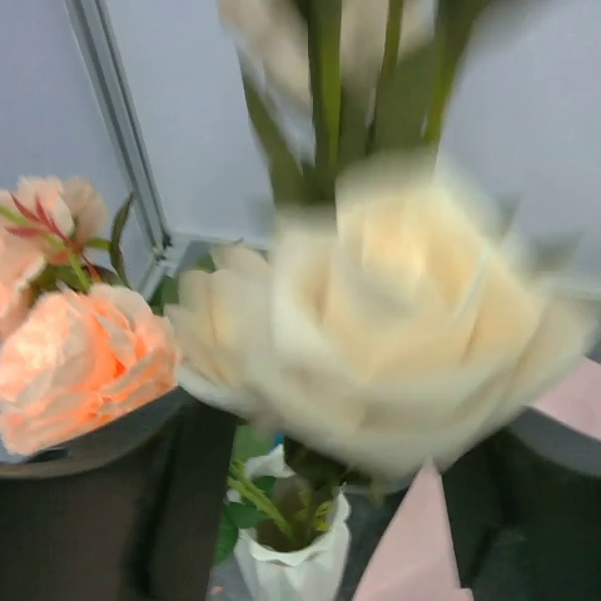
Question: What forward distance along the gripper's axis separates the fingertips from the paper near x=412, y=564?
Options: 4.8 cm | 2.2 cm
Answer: 2.2 cm

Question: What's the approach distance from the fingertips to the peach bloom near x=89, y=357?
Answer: 1.3 cm

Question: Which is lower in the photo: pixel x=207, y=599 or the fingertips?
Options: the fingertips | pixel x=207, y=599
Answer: pixel x=207, y=599

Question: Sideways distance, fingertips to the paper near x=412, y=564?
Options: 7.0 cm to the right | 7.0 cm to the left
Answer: 7.0 cm to the right

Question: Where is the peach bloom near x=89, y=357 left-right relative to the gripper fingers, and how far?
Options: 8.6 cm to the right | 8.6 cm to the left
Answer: 8.6 cm to the left

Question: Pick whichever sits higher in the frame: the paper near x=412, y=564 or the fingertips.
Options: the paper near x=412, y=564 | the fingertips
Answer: the fingertips

